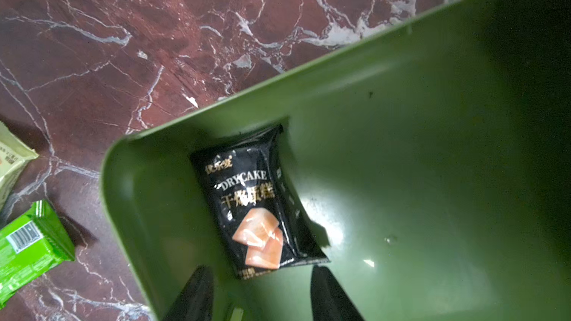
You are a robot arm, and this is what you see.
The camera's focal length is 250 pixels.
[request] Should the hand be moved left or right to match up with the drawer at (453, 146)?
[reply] right
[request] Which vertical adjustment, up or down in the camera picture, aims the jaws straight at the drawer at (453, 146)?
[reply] up
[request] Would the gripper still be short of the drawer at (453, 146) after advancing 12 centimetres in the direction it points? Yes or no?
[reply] no
